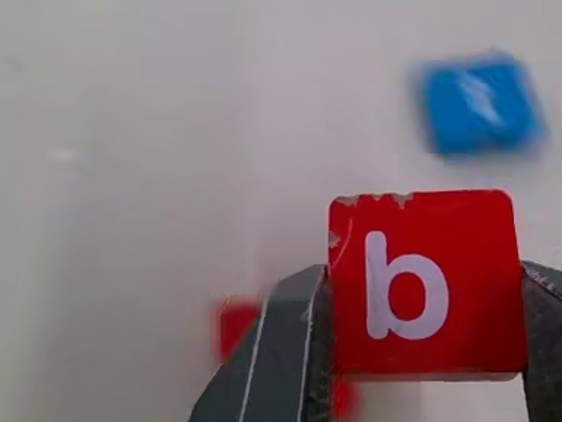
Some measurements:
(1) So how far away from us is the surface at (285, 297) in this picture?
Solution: 8.5 cm
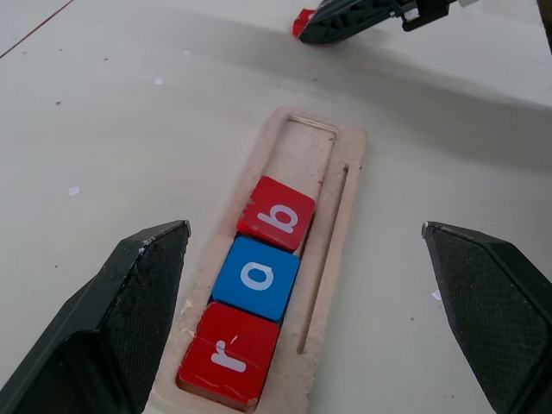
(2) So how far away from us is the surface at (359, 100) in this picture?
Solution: 22.7 cm
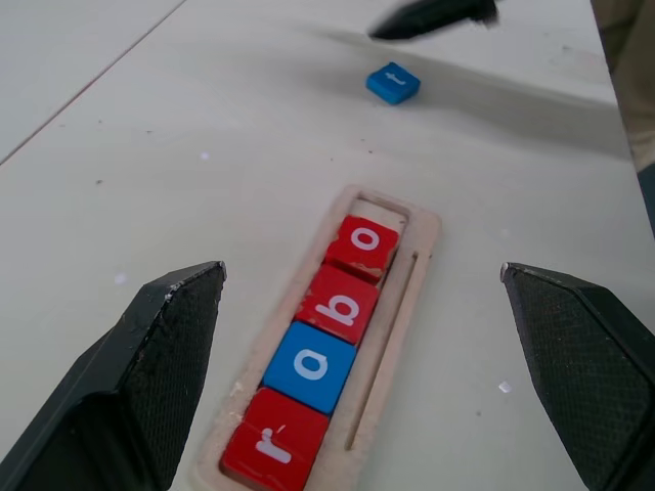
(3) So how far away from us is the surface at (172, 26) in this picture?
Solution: 31.4 cm
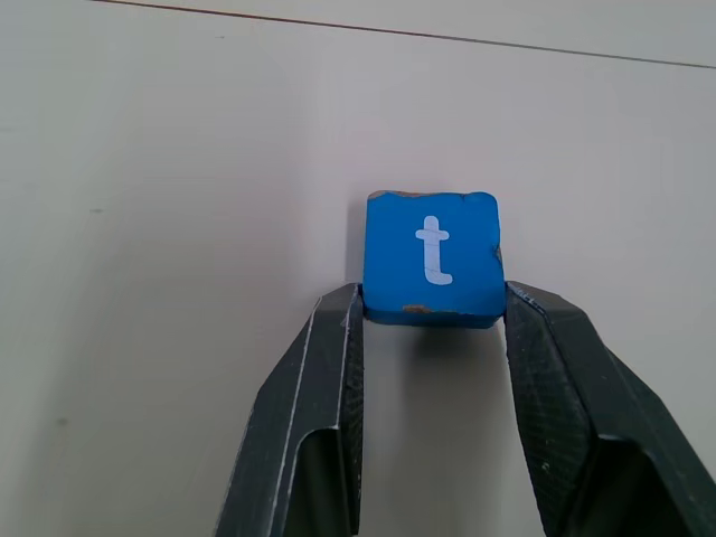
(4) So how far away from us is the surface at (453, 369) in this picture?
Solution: 10.4 cm
